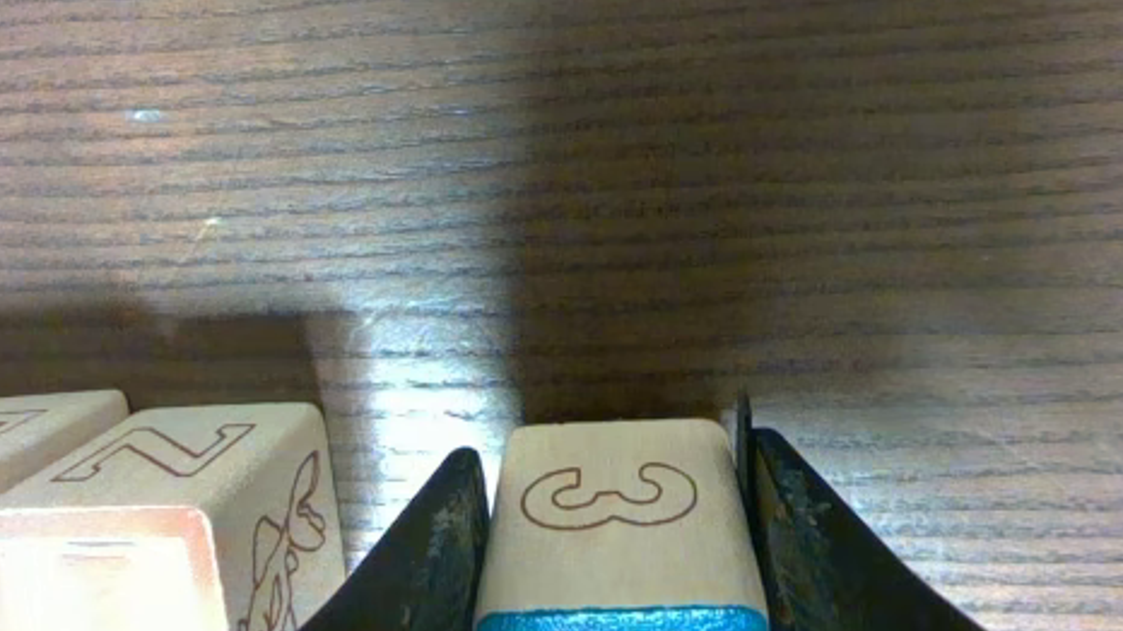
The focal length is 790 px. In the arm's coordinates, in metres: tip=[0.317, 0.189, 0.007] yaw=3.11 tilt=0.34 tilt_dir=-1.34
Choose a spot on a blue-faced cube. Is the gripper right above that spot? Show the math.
Blue-faced cube: pixel (615, 504)
Where the gripper would land: (593, 511)
Gap right in the picture ≈ 0.003 m
Gap up in the picture ≈ 0.005 m
Picture right, in the arm's axes = (cos(yaw), sin(yaw)) = (cos(3.11), sin(3.11)) = (-1.000, 0.032)
Picture up, in the arm's axes = (-sin(yaw), cos(yaw)) = (-0.032, -1.000)
Move = gap right × picture right + gap up × picture up = 0.003 × (-1.000, 0.032) + 0.005 × (-0.032, -1.000) = (-0.003, -0.005) m
New position = tip + move = (0.317, 0.189) + (-0.003, -0.005) = (0.314, 0.184) m
Length of the move = √((-0.003)² + (-0.005)²) = 0.006 m
Lined up (within 0.02 m)? 0.006 < 0.02, so yes
